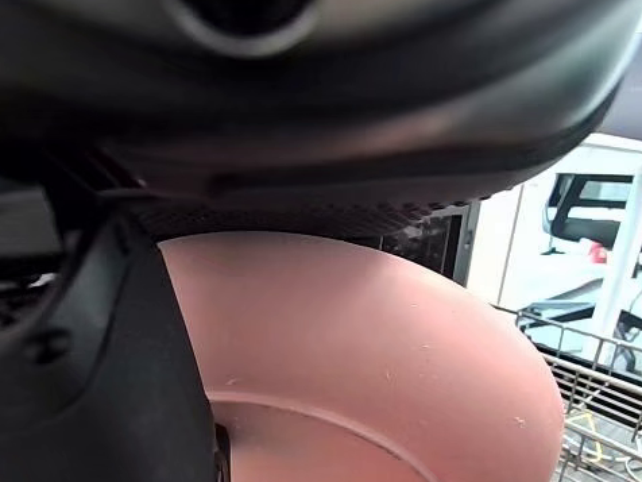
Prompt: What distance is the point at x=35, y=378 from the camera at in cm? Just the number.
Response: 4.1

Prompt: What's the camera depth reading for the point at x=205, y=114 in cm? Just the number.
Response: 5.0

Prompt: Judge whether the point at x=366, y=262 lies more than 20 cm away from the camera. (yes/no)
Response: No

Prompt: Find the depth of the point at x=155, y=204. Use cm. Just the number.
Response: 6.4

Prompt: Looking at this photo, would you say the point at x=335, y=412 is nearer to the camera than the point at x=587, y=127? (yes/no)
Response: No

